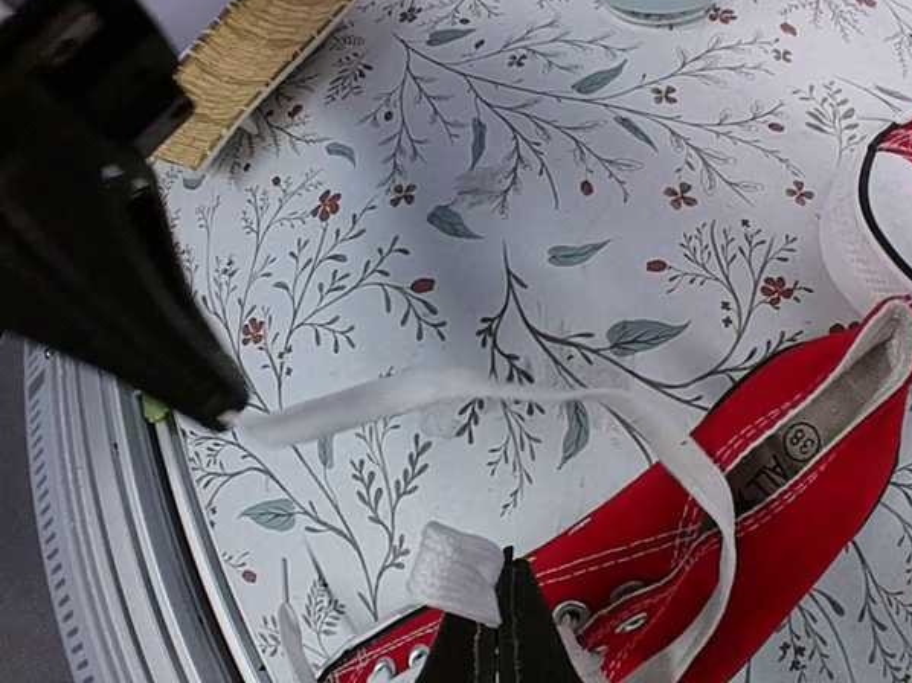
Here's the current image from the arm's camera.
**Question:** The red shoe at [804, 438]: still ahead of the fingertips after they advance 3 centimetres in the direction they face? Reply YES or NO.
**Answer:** YES

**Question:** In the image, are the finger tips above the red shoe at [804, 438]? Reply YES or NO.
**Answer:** NO.

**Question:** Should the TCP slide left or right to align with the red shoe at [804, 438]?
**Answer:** In this image, the red shoe at [804, 438] sits on the gripper's right.

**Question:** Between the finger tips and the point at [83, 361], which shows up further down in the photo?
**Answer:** The finger tips are further down in the photo.

